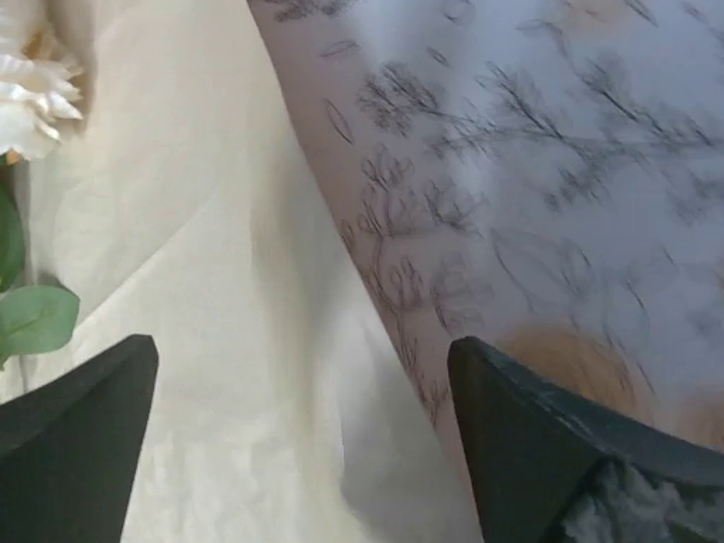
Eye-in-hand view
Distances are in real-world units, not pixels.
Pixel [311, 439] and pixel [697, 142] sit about 13.9 centimeters from each other.
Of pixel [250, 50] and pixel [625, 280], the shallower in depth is pixel [625, 280].
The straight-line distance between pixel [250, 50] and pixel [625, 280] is 11.7 centimeters.
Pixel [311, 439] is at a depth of 20.4 centimeters.
